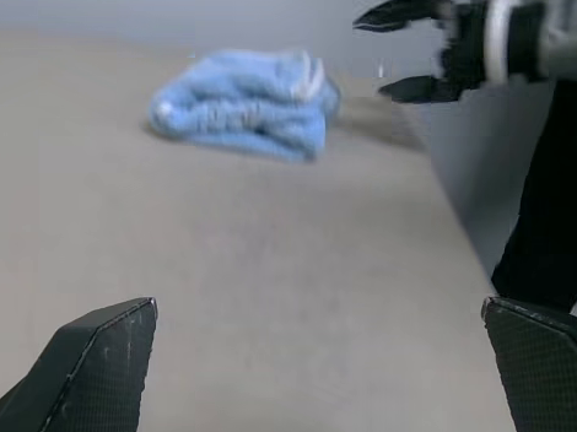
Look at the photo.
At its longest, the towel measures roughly 14.6 cm.
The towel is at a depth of 40.6 cm.
